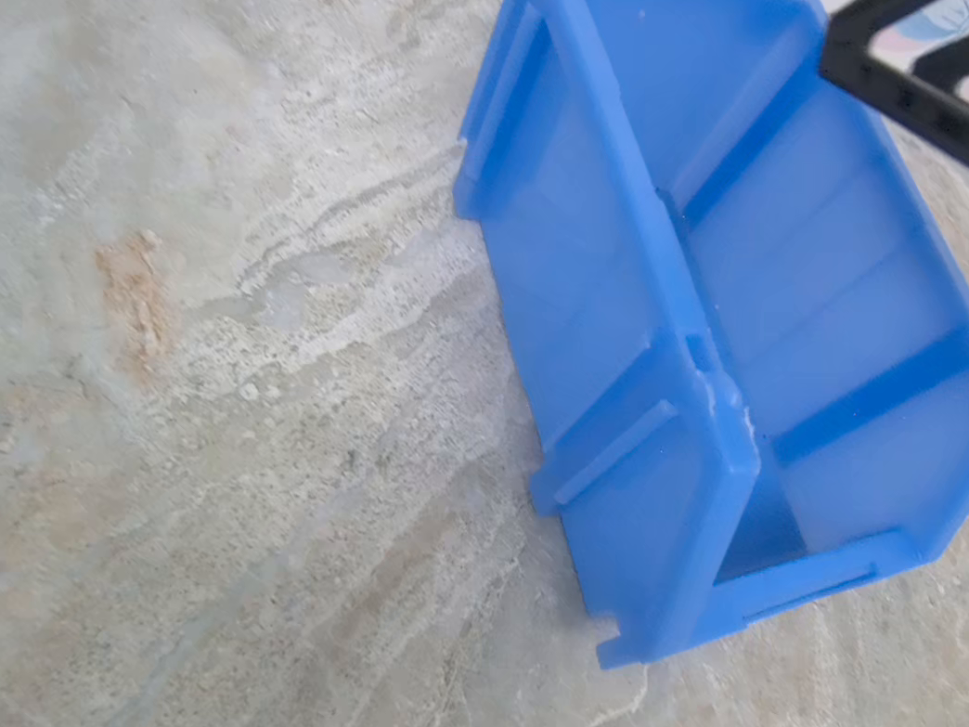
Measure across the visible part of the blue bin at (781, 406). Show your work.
Real size: about 17.4 cm
Edge pixels: (503, 314), (897, 152)
Size in the image = sqrt((897 - 503)^2 + (314 - 152)^2) = 426 px
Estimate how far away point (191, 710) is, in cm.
17.9
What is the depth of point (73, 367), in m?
0.200
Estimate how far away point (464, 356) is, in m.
0.263
